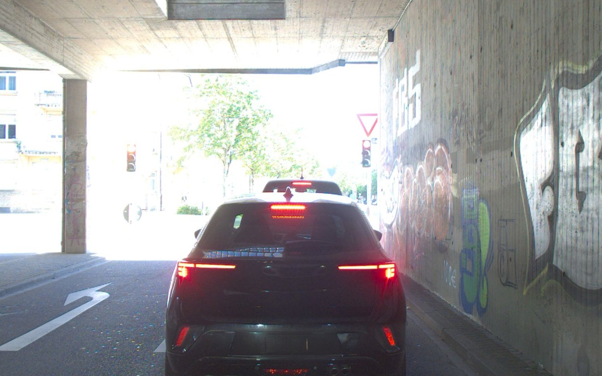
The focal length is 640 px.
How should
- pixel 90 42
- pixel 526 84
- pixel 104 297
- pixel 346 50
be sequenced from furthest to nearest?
pixel 346 50
pixel 90 42
pixel 104 297
pixel 526 84

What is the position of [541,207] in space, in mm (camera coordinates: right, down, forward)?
(2129, 167, 5578)

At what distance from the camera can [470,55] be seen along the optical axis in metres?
7.96

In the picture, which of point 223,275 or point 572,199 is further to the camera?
point 572,199

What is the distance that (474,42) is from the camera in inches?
303

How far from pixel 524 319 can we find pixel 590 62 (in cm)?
244

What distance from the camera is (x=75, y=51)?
14575 mm

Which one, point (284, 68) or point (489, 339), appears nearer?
point (489, 339)

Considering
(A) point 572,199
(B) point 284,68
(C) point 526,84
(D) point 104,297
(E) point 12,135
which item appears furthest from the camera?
(E) point 12,135

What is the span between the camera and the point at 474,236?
300 inches

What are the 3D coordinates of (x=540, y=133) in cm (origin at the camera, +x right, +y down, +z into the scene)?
(214, -47, 564)

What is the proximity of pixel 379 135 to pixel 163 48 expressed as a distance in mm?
5558

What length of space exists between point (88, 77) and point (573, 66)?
12.9m

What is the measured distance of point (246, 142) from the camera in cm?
6055

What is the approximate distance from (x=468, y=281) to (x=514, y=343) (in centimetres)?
166

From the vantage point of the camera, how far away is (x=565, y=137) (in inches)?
202

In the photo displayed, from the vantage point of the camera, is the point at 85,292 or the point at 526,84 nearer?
the point at 526,84

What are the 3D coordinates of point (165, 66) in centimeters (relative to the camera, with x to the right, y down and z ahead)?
(-360, -308, 1707)

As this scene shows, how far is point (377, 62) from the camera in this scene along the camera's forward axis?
16.7 meters

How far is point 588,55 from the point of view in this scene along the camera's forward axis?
475 cm

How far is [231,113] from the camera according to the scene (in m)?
54.2

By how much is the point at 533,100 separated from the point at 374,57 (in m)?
10.7

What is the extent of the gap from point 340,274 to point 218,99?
50.1 meters
